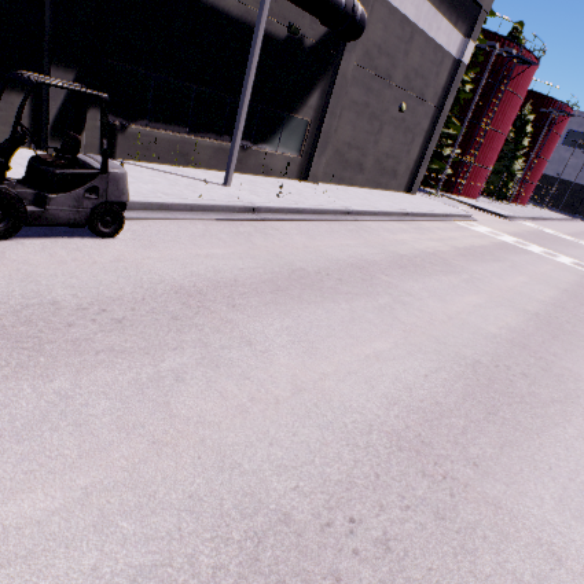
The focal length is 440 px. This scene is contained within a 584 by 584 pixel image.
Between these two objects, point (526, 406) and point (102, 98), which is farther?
point (102, 98)

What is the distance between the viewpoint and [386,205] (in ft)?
66.1

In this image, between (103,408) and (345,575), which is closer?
(345,575)

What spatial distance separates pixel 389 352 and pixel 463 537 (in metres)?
3.18

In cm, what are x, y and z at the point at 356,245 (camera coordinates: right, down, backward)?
(178, -125, -1243)

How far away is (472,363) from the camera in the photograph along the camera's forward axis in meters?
7.00

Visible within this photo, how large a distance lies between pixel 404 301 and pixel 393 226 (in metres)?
8.79

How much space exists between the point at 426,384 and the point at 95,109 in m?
11.0

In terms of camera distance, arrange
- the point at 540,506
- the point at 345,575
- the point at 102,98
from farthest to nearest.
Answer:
1. the point at 102,98
2. the point at 540,506
3. the point at 345,575

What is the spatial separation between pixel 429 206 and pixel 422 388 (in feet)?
67.7

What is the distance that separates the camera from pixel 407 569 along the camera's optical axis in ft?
10.2

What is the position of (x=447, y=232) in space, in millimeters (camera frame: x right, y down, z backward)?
(6663, -2461, -19427)

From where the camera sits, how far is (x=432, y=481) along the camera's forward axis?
4.10 metres

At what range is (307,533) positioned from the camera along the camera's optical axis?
3.15 metres

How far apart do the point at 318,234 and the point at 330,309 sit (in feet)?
17.3

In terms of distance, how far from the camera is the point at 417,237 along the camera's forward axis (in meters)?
16.4

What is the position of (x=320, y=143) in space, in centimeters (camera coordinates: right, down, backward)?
(120, -622, -1931)

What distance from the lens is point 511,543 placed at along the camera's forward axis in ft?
12.0

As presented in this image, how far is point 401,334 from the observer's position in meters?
7.30

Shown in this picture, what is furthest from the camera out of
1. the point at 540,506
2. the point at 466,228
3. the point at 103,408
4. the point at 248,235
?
the point at 466,228

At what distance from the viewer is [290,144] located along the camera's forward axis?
18427 mm

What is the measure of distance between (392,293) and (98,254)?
568 cm

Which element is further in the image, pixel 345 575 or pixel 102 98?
pixel 102 98
